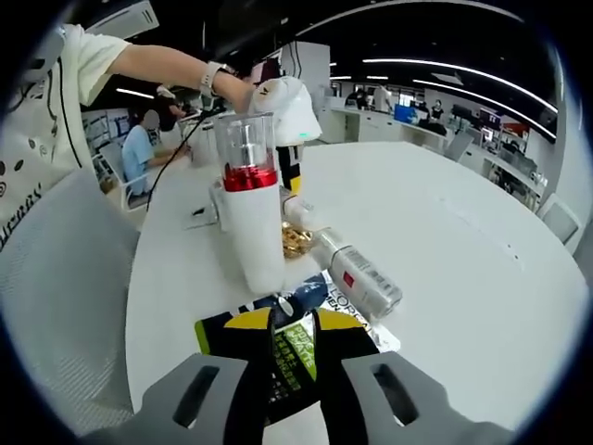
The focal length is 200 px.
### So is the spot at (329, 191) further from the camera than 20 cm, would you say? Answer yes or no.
yes

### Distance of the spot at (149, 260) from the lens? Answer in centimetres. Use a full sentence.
From the viewpoint of this photo, the spot at (149, 260) is 22.7 cm away.

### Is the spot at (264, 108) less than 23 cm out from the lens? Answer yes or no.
yes

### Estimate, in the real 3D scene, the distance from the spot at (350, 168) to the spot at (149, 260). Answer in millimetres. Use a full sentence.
The 3D distance between the spot at (350, 168) and the spot at (149, 260) comes to 495 mm.

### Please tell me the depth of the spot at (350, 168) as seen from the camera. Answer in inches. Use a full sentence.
The depth of the spot at (350, 168) is 19.5 in.

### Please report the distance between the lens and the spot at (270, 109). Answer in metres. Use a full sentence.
Seen from the camera, the spot at (270, 109) lies at a depth of 0.151 m.

